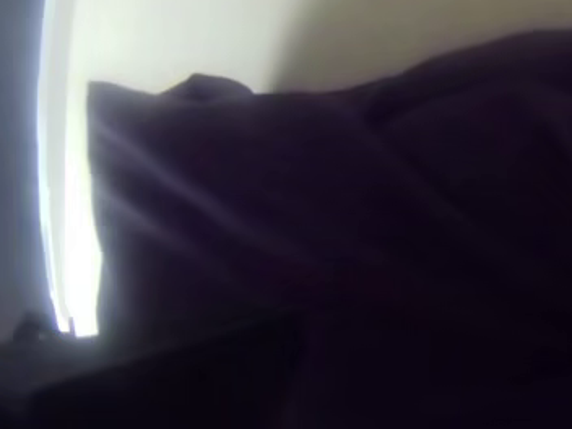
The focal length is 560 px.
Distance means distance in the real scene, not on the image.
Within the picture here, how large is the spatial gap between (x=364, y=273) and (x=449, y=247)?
0.02 metres

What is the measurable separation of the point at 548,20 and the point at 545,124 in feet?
0.10

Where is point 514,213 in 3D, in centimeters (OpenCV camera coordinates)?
(4.0, 0.0, 9.2)

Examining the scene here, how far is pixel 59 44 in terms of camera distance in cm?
55.3

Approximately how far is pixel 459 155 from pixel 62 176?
0.53 meters

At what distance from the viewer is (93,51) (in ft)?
1.35

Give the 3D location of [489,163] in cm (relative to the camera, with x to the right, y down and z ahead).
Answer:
(3.6, -0.9, 9.4)

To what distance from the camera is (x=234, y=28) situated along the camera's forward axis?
0.21 meters

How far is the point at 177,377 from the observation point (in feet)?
0.24

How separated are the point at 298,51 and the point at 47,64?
21.64 inches

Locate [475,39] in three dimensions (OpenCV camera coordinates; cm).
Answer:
(4.2, -4.0, 11.8)

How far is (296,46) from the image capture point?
0.18 m

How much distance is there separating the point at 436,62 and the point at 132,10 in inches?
10.11

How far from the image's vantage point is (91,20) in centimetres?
42.1

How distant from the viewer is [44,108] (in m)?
0.65

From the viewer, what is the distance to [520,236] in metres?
0.09

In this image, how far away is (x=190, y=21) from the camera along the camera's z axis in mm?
249
